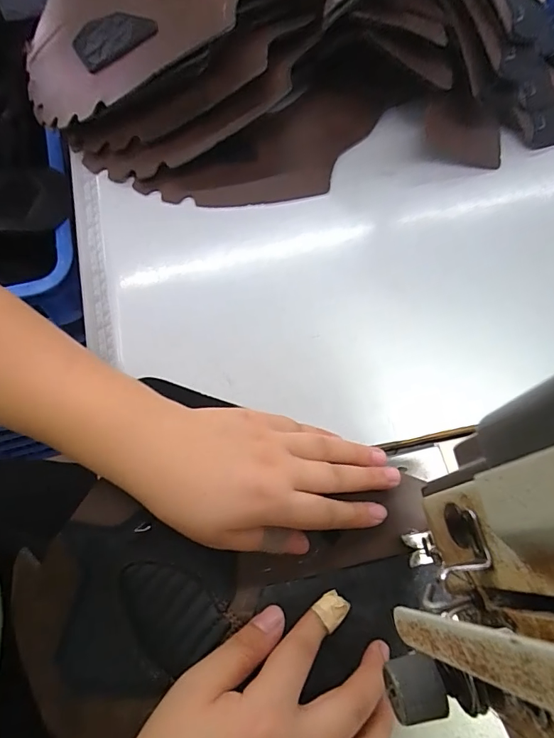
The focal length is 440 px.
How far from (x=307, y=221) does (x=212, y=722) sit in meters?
0.37

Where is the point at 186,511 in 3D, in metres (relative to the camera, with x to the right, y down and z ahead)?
(-0.051, 0.081, 0.244)

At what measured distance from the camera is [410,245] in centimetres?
44.2

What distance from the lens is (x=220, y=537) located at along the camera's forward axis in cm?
25.1

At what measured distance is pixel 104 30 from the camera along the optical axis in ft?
1.25

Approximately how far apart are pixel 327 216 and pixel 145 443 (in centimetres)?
26.9

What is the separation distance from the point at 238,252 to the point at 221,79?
0.14 metres

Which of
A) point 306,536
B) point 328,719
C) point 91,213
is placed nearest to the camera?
point 328,719

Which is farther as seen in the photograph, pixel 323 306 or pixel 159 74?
pixel 323 306

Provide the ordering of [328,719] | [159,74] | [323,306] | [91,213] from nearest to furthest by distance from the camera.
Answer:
[328,719] → [159,74] → [91,213] → [323,306]

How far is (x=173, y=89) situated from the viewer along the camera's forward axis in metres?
0.37

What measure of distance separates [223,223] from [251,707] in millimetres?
352

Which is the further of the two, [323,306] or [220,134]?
[323,306]

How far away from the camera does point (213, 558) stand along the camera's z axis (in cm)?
26.9

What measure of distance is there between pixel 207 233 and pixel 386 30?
0.686 feet

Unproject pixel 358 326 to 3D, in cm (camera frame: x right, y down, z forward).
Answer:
(9.4, -4.7, 51.9)

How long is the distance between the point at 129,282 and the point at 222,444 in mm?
263

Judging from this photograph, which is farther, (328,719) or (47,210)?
(47,210)

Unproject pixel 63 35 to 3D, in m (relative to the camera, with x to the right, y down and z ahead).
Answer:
(-0.187, -0.289, 0.407)

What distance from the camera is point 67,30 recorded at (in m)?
0.40

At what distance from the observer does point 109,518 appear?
27.6 cm

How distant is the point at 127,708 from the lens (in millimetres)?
251

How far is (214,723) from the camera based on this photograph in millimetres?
194
